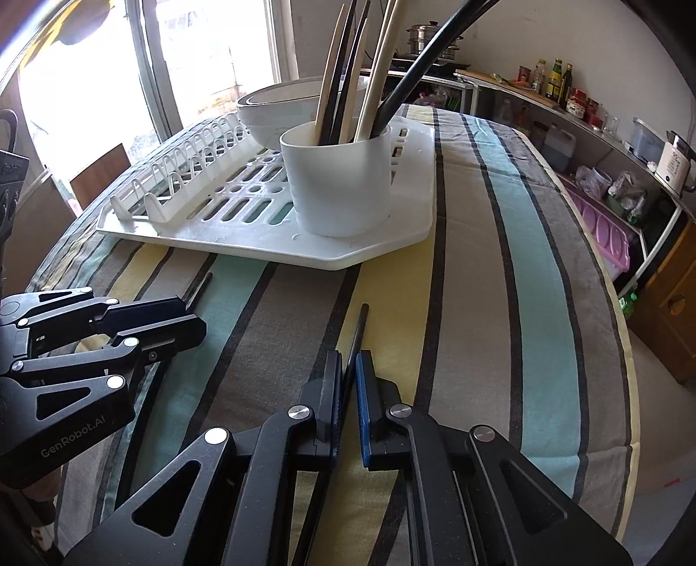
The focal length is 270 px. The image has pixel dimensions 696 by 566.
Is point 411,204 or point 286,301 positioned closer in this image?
point 286,301

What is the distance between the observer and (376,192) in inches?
5.85

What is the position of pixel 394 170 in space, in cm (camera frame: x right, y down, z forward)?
(4.3, -10.8, 21.8)

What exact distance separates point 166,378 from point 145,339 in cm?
3.7

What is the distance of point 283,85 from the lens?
0.838ft

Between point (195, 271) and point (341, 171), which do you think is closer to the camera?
point (341, 171)

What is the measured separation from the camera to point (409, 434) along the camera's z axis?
0.068m

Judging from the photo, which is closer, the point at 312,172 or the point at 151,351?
the point at 151,351

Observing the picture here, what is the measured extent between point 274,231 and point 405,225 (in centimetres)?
8.7

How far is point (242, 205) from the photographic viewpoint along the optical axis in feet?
0.688

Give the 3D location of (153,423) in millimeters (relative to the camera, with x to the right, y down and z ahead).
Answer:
(-107, 73, 107)

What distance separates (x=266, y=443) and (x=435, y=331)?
10.4 cm

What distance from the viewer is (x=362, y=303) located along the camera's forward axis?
0.151 meters

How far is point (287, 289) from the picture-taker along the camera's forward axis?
6.24 inches

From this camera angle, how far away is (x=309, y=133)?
0.525 feet

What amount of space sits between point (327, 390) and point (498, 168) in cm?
30.2

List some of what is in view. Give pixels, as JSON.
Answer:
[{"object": "pink bin", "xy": [604, 231]}]

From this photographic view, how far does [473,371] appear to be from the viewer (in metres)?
0.122
